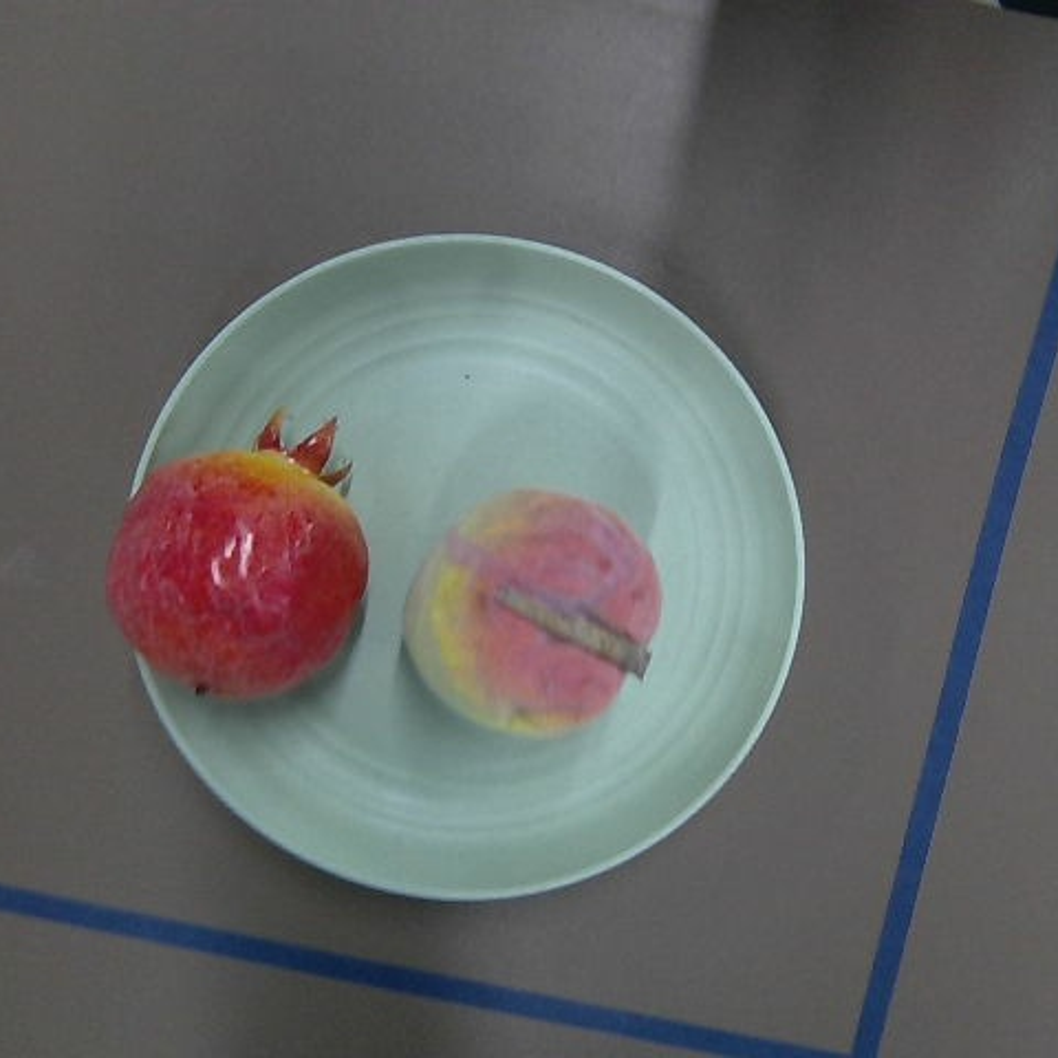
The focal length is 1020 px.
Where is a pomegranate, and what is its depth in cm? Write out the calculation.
Location: (236, 571)
Endpoints: (119, 628), (355, 517)
Span in pixels = √((355 - 119)² + (628 - 517)²) = 261 px
Actual span ≈ 7.6 cm
Depth = focal length × actual span / span in pixels = 1020 × 7.6 / 261 = 29.7 cm
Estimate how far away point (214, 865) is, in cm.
37.6
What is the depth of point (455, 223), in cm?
36.6
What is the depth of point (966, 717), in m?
0.383
